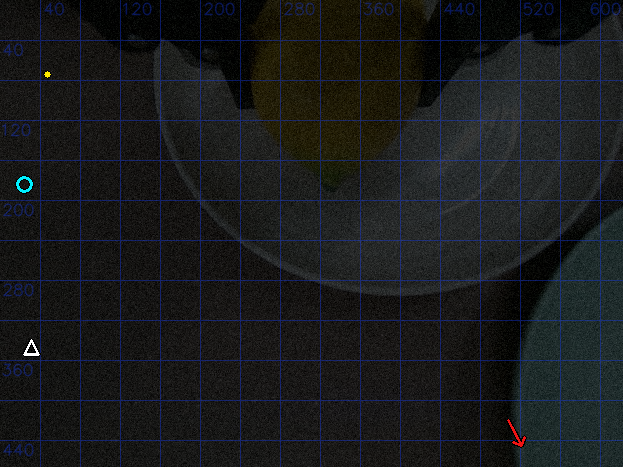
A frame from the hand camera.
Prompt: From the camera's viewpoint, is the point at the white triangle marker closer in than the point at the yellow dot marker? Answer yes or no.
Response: Yes

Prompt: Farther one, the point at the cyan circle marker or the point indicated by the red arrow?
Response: point at the cyan circle marker

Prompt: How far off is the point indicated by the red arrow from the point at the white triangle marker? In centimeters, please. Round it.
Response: 20

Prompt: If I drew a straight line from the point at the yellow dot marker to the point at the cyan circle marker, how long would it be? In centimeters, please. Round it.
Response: 6

